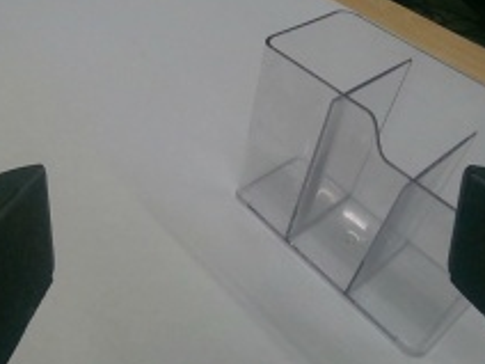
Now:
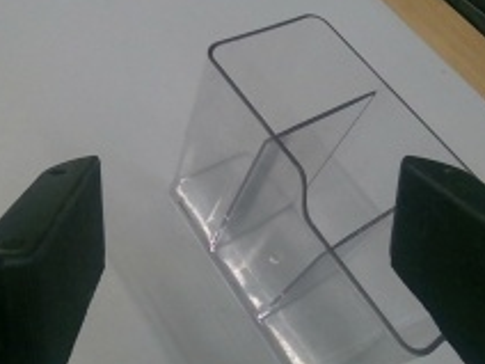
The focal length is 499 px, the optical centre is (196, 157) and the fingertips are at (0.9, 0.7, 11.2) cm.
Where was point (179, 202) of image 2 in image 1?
[248, 205]
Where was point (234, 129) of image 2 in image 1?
[290, 122]
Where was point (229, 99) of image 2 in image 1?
[293, 74]
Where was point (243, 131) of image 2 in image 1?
[307, 105]
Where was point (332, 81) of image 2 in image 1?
[374, 55]
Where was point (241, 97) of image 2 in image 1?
[302, 68]
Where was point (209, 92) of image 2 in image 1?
[270, 76]
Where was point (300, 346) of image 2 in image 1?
[391, 312]
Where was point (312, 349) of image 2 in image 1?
[403, 312]
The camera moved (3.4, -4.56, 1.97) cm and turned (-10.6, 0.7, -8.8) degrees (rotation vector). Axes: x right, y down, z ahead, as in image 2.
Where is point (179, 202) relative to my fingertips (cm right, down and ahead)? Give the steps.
Same point in image 1: (248, 205)
Lens distortion: small
Without the rotation = (248, 205) rotated by (10.6, -0.7, 8.8) degrees = (241, 120)
Disparity in y = 120 - 202 = -82 px
Pixels from centre = 120 - 157 = -37 px
Depth = (focal length * move down - pixels from centre * move ahead) / disparity = (499 * (-4.56) - (-37) * 1.97) / (-82) = (-2275.44 - (-72.89)) / (-82) = -2202.55 / (-82) = 26.9 cm
Right of the camera = (x - centre x) * depth / focal length = (179 - 196) * 26.9 / 499 = -0.9 cm
Down from the camera = (y - centre y) * depth / focal length = (202 - 157) * 26.9 / 499 = 2.4 cm
From the fingertips = (right, down, depth) - fingertips = (-0.9, 2.4, 26.9) - (0.9, 0.7, 11.2) = (-1.8, 1.7, 15.7) cm
Is that point where the fingertips would close? no
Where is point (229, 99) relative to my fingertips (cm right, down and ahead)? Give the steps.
Same point in image 1: (293, 74)
Lens distortion: small
Without the rotation = (293, 74) rotated by (10.6, -0.7, 8.8) degrees = (310, -8)
Disparity in y = -8 - 99 = -107 px
Pixels from centre = -8 - 157 = -165 px
Depth = (focal length * move down - pixels from centre * move ahead) / disparity = (499 * (-4.56) - (-165) * 1.97) / (-107) = (-2275.44 - (-325.05)) / (-107) = -1950.39 / (-107) = 18.2 cm
Right of the camera = (x - centre x) * depth / focal length = (229 - 196) * 18.2 / 499 = 1.2 cm
Down from the camera = (y - centre y) * depth / focal length = (99 - 157) * 18.2 / 499 = -2.1 cm
From the fingertips = (right, down, depth) - fingertips = (1.2, -2.1, 18.2) - (0.9, 0.7, 11.2) = (0.3, -2.8, 7.0) cm
Is that point where the fingertips would close? no
